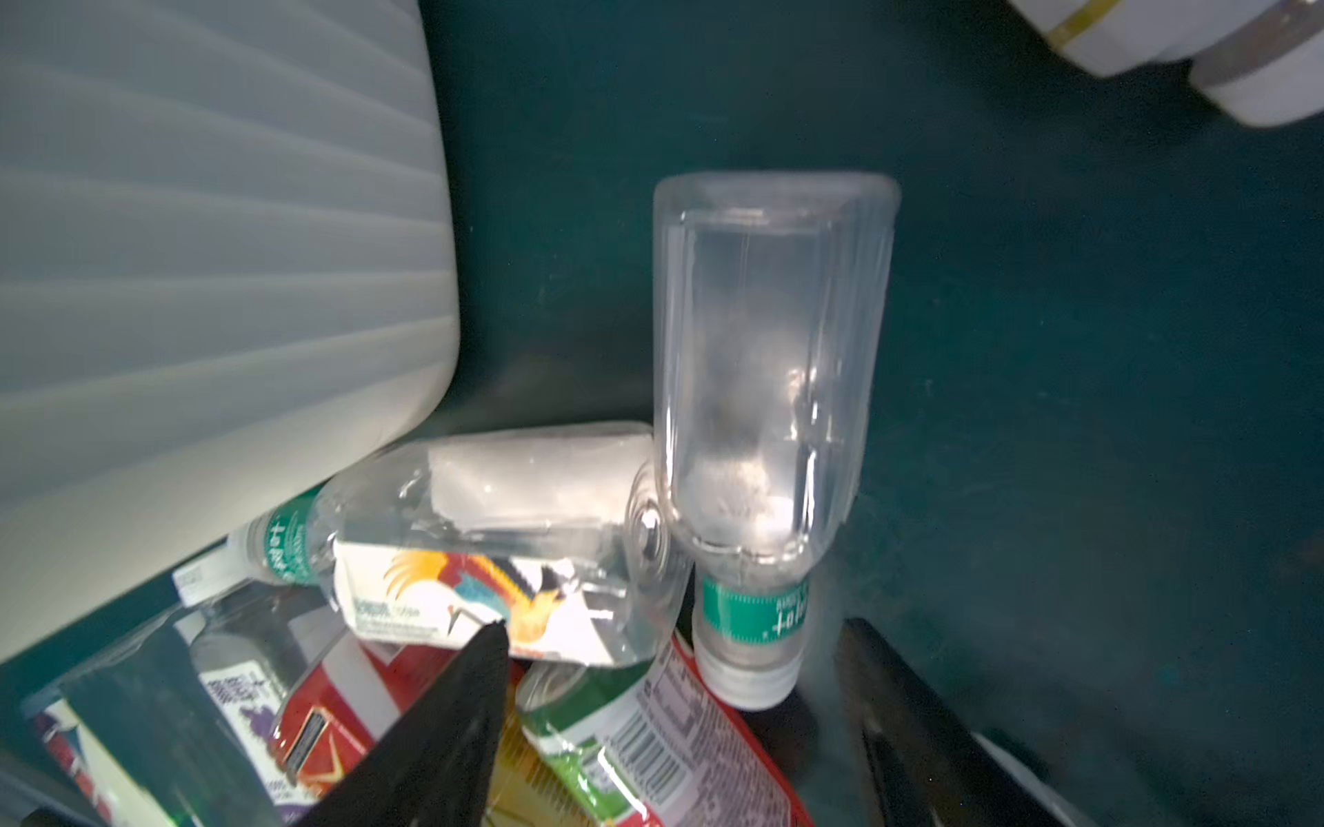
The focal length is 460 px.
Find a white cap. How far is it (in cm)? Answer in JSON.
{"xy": [751, 690], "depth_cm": 15.6}
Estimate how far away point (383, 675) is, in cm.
17.5
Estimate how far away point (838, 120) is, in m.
0.152
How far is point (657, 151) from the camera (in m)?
0.166
